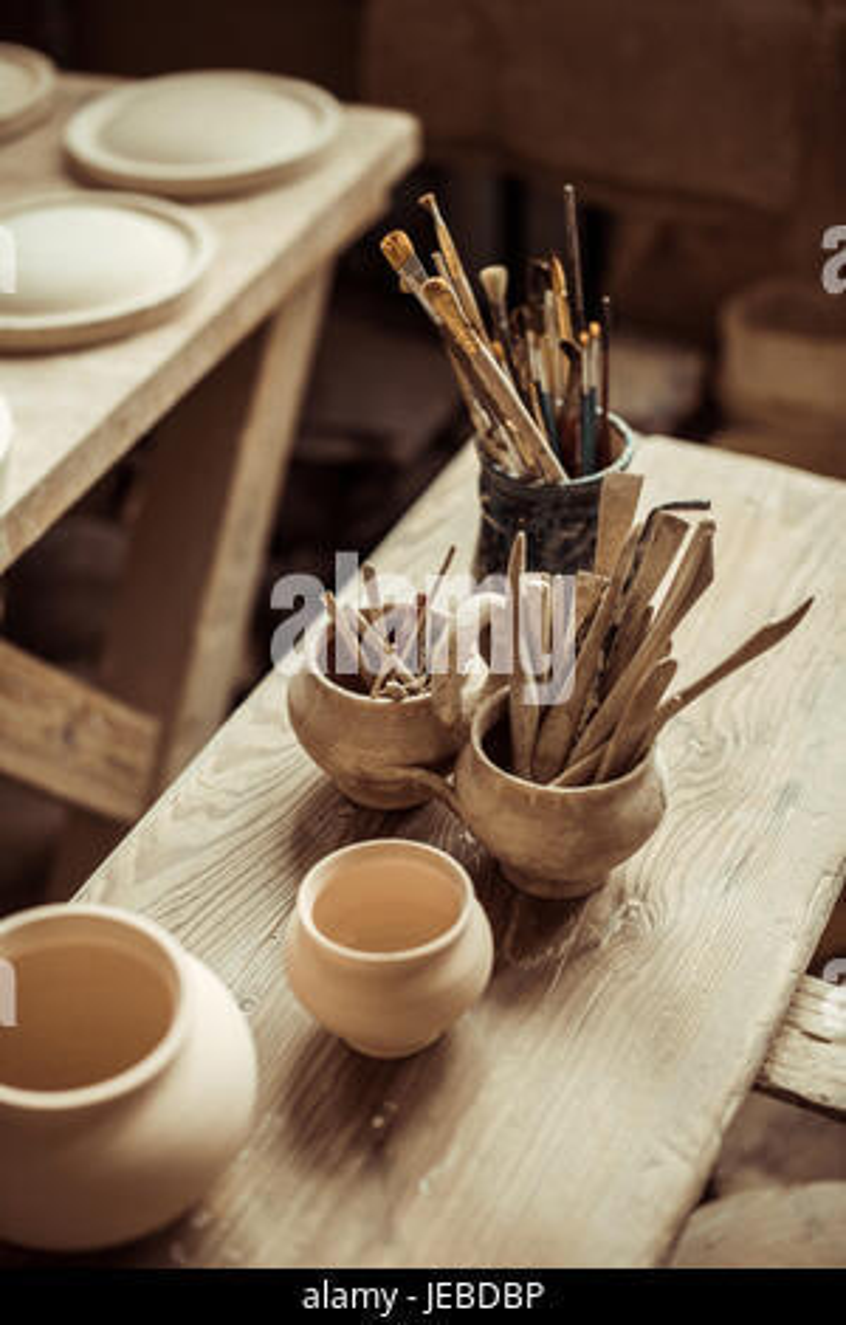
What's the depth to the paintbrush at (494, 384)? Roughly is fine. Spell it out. One hundred twenty-seven centimetres
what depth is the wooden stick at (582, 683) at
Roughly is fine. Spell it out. One hundred eighteen centimetres
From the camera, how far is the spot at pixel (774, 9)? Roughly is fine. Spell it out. Two hundred thirty-six centimetres
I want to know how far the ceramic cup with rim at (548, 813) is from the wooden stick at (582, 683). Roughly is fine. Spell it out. Seven centimetres
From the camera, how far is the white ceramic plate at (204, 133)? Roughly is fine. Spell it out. One hundred ninety centimetres
